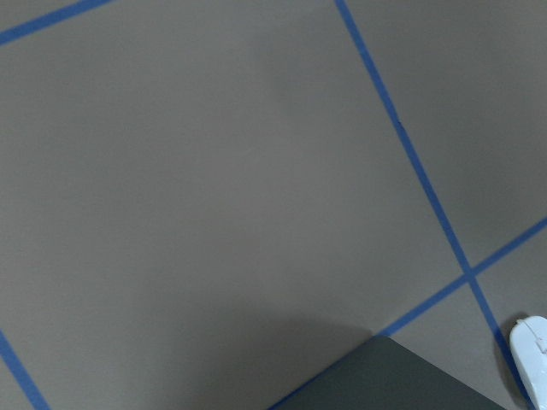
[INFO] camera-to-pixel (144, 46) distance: 340 millimeters
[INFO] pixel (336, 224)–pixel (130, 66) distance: 232 millimeters
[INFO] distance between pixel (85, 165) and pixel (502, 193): 417 millimeters
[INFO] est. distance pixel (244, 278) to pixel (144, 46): 221 millimeters
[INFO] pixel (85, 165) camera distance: 328 millimeters
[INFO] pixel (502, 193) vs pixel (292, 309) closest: pixel (292, 309)
